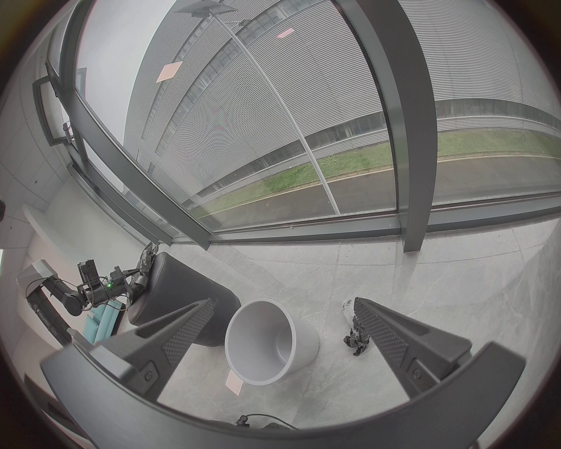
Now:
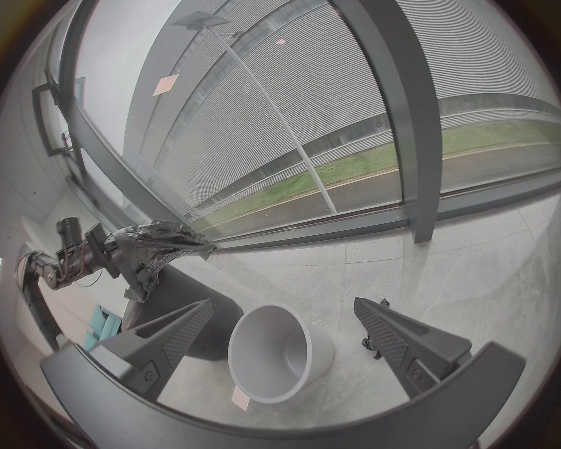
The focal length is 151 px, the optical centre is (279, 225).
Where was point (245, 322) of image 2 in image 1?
[240, 315]
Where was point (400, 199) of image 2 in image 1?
[394, 207]
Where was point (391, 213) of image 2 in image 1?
[385, 220]
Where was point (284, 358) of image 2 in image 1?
[274, 347]
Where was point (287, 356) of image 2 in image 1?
[277, 345]
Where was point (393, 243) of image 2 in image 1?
[384, 249]
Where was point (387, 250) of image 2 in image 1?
[377, 256]
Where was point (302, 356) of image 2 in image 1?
[289, 346]
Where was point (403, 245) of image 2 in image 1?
[393, 252]
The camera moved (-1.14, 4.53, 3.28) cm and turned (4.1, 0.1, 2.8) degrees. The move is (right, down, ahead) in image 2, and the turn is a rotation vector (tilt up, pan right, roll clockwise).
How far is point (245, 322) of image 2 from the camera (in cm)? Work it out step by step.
In image 1: (240, 315)
Lens distortion: too large to triangulate
Depth by eye ~ 35.2 cm
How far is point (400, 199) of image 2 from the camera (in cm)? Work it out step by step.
In image 1: (394, 207)
Lens distortion: too large to triangulate
Depth by eye ~ 49.3 cm
